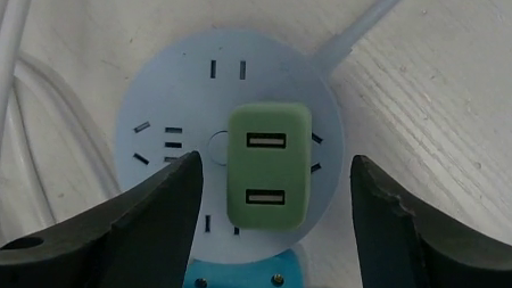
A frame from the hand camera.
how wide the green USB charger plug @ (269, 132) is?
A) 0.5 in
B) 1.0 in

B

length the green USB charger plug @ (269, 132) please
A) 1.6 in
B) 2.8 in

A

